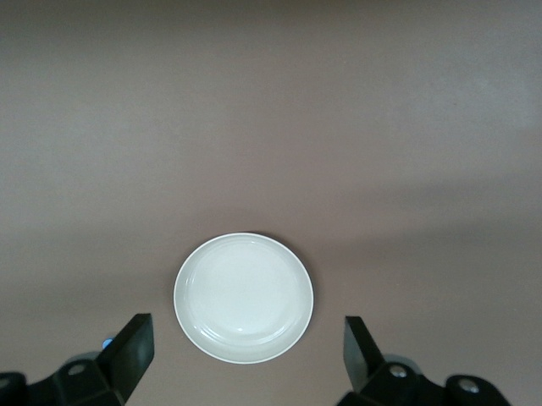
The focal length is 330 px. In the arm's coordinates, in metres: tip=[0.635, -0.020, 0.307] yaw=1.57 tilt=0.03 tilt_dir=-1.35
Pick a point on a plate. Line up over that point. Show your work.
Plate: pixel (243, 299)
Going straight down, the gripper lands at: (270, 220)
Error right in the image ≈ -0.041 m
Error up in the image ≈ -0.118 m
Image right, in the arm's axes = (cos(yaw), sin(yaw)) = (cos(1.57), sin(1.57)) = (0.001, 1.000)
Image up, in the arm's axes = (-sin(yaw), cos(yaw)) = (-1.000, 0.001)
Move = error right * image right + error up * image up = -0.041 * (0.001, 1.000) + (-0.118) * (-1.000, 0.001) = (0.118, -0.041) m
Goal = tip + move = (0.635, -0.020) + (0.118, -0.041) = (0.753, -0.061) m
Length of the move = sqrt(0.118^2 + (-0.041)^2) = 0.125 m
Already lined up (within 0.02 m)? 0.125 >= 0.02, so no
